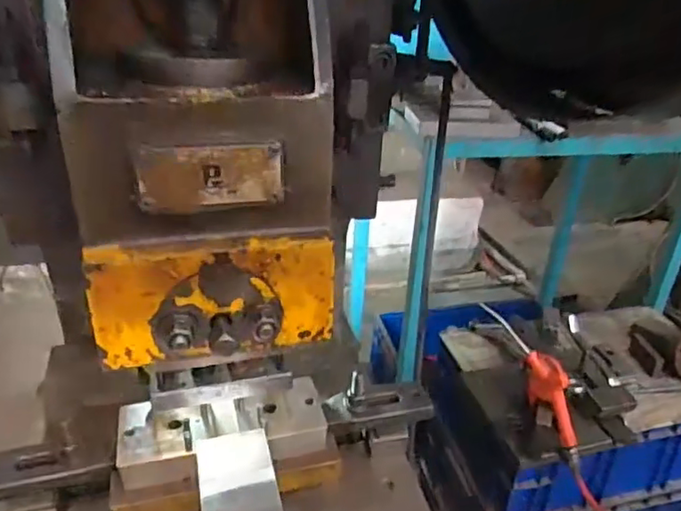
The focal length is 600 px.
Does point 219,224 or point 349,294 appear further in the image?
point 349,294

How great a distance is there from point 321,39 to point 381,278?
1.66m

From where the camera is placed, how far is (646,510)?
102.9cm

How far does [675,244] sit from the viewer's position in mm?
1206

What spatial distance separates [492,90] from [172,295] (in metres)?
0.33

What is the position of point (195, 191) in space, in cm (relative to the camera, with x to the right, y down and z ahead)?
(-9.5, -4.2, 39.7)

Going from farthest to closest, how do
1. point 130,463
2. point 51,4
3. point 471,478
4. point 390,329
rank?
point 390,329
point 471,478
point 130,463
point 51,4

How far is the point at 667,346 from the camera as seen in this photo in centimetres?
101.5

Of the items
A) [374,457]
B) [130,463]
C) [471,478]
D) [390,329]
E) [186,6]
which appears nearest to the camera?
[186,6]

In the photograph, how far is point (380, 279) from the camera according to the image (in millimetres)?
2036

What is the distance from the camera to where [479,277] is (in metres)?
2.26

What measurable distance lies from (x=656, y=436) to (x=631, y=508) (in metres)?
0.17

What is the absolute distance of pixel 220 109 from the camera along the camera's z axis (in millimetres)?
380

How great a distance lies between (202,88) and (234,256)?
0.371 feet

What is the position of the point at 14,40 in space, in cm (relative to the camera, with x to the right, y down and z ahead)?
(-20.5, -13.6, 38.9)

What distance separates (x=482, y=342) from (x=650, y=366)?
0.31 meters

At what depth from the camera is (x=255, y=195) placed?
407 mm

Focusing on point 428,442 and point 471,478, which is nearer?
point 471,478

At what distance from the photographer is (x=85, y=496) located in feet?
1.82

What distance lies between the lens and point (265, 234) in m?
0.43

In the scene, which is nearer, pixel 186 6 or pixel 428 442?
pixel 186 6

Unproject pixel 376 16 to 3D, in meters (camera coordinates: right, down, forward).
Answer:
(0.029, -0.187, 0.466)

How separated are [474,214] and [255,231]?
1795mm
